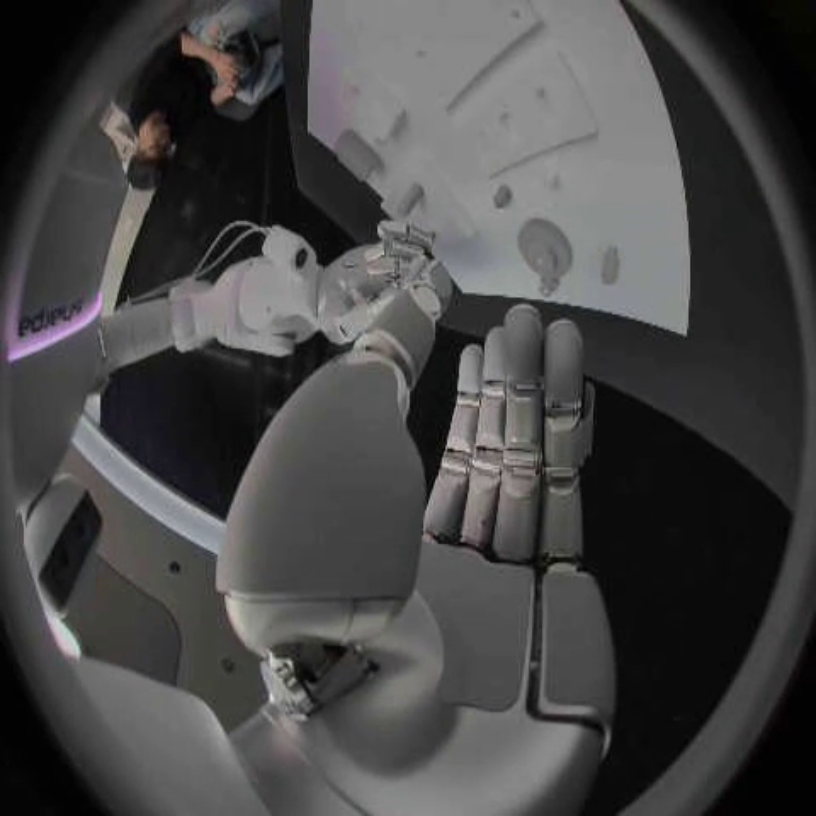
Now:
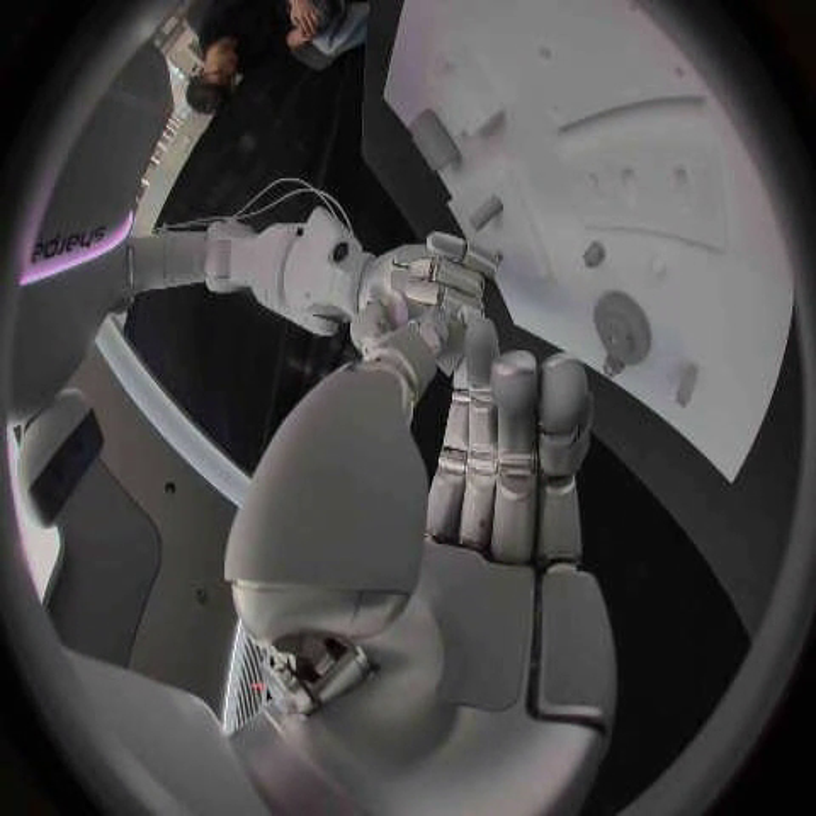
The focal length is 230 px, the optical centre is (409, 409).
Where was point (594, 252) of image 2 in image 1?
[502, 195]
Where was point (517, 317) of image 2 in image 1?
[463, 284]
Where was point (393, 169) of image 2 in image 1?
[328, 191]
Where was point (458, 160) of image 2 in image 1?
[379, 165]
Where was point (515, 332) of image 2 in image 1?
[464, 299]
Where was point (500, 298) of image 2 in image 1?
[445, 271]
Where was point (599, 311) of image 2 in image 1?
[522, 244]
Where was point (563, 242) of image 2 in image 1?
[476, 198]
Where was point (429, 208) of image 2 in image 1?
[364, 215]
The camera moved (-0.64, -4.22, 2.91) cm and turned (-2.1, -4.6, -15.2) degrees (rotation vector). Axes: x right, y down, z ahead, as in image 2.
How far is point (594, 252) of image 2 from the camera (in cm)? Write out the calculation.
Same point in image 1: (502, 195)
Lens distortion: too large to triangulate
Depth ≈ 13.8 cm
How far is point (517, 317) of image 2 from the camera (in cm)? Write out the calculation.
Same point in image 1: (463, 284)
Lens distortion: too large to triangulate
Depth ≈ 39.8 cm
